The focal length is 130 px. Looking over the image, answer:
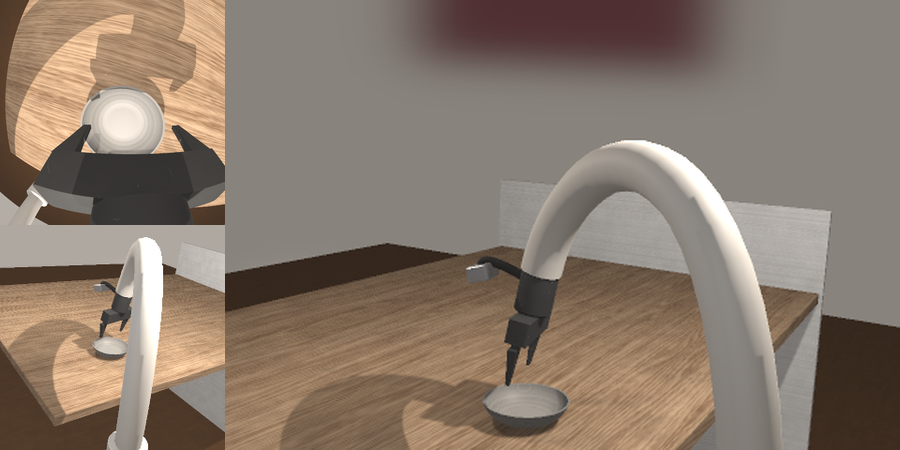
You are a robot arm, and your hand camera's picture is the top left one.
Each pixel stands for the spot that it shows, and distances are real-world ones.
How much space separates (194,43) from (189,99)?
10.1 centimetres

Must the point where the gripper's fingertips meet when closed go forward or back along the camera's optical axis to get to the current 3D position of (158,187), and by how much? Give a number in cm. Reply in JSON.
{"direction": "back", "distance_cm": 9.0}

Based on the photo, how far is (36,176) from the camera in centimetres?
166.5

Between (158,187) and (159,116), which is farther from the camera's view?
(159,116)

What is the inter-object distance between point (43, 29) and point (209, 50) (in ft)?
1.045

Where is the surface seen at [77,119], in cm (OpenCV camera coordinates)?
(-6.6, 1.3, 22.5)

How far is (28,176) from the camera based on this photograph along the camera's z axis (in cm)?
172.8

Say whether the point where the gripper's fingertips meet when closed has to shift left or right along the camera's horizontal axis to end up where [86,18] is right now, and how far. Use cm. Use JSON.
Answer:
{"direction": "left", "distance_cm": 7.4}

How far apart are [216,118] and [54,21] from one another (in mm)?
369

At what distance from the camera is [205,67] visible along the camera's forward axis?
164 millimetres

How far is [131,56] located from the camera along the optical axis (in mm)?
182

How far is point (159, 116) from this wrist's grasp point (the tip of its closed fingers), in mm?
55

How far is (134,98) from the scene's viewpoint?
18.7 centimetres

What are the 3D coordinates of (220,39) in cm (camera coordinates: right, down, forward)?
(19.8, -14.0, 14.1)

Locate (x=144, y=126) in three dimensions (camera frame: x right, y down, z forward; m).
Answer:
(0.053, 0.023, 0.204)

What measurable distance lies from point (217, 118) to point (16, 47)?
0.464 m

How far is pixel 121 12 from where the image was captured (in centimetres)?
16.3

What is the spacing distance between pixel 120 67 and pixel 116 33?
5.9 cm

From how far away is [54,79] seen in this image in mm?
211

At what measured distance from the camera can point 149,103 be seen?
0.177m

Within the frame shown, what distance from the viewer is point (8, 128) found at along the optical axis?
0.271m

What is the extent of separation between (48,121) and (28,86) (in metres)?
0.088
